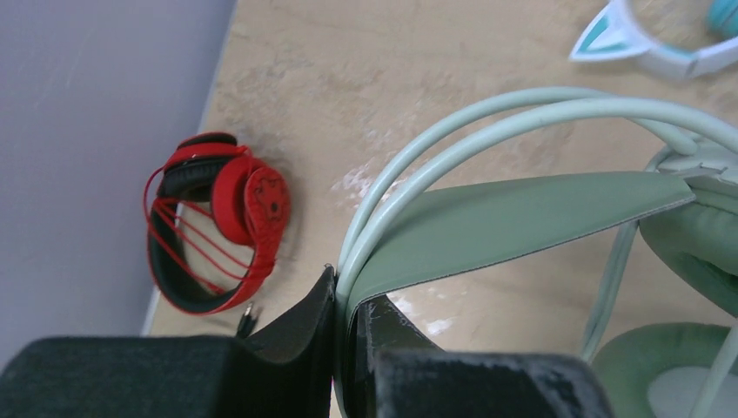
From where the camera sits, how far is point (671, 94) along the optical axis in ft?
0.996

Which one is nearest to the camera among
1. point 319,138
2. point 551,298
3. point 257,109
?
point 551,298

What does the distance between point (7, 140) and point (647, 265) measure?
0.545 meters

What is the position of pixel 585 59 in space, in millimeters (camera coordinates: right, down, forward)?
(170, -123, 298)

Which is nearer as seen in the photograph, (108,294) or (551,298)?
(551,298)

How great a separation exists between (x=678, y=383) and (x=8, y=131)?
1.627 feet

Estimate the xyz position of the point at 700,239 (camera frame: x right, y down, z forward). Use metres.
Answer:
(0.118, 0.010, 0.135)

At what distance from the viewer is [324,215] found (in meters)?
0.389

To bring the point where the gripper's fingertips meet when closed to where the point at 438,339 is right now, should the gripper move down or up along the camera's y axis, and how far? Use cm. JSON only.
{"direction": "down", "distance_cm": 9.1}

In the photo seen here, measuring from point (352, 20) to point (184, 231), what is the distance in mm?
306

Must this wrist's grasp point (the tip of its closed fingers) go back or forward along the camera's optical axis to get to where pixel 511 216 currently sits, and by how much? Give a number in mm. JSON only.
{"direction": "back", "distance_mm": 37}

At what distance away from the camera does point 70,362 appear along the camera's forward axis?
0.033 m

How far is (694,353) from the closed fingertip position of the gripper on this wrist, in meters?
0.162

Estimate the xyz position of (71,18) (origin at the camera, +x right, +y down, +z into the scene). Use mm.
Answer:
(-275, -176, 337)

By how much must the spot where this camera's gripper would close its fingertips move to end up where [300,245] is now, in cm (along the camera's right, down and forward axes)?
(-7.0, 0.9, 24.5)

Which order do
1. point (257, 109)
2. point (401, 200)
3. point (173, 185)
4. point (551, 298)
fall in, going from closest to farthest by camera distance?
point (401, 200)
point (551, 298)
point (173, 185)
point (257, 109)

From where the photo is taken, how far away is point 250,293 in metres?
0.371

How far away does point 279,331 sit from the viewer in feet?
0.279

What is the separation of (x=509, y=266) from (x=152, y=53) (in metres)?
0.436

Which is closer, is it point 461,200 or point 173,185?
point 461,200

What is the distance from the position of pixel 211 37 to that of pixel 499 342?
475 millimetres

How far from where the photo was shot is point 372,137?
0.380 meters

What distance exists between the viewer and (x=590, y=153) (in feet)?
1.043

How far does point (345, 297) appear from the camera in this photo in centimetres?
11.0

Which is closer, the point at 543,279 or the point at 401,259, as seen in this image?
the point at 401,259

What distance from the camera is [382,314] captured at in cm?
9.9

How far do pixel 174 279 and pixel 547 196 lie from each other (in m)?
0.402
